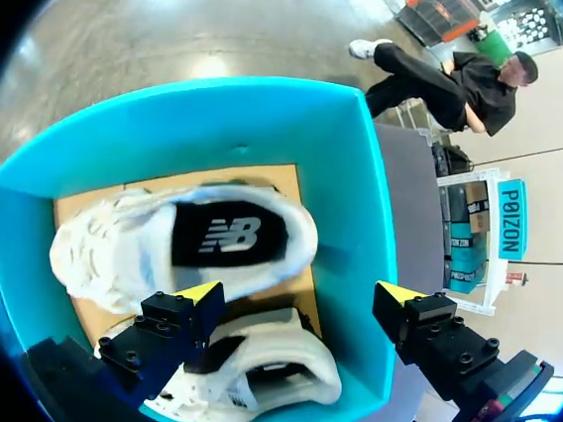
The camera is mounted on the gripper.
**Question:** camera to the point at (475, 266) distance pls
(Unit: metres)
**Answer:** It's roughly 0.819 metres from the lens.

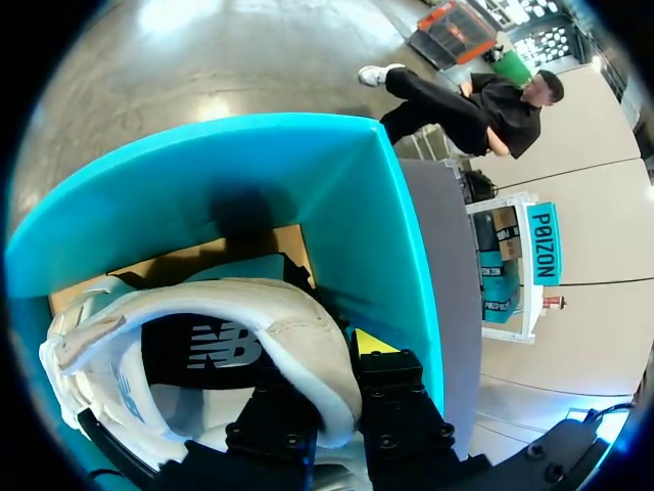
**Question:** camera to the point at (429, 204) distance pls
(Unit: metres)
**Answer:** It's roughly 0.305 metres from the lens.

